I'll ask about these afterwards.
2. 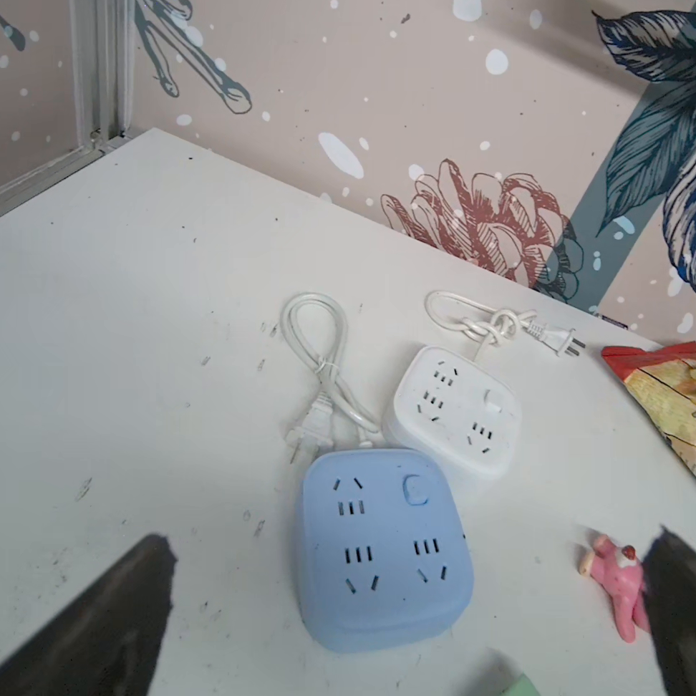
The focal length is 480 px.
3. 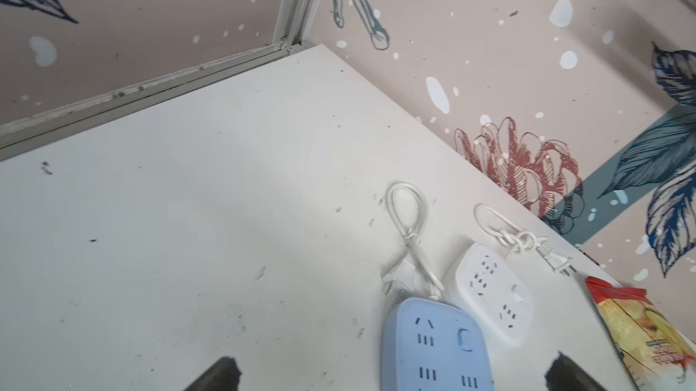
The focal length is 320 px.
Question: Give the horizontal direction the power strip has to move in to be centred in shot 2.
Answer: left

